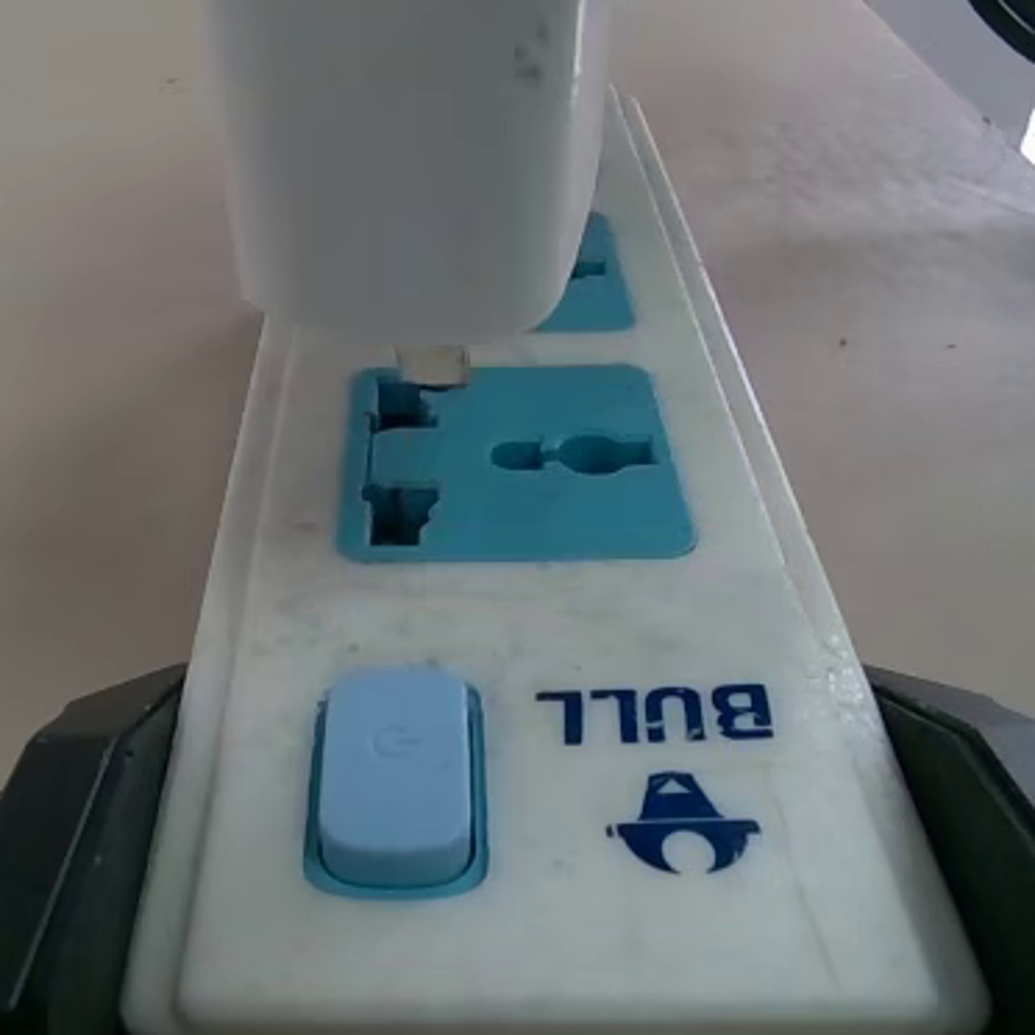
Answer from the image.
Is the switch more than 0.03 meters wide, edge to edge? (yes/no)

no

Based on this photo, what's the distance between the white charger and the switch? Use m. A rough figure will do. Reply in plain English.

The actual distance between the white charger and the switch is close to 0.05 meters.

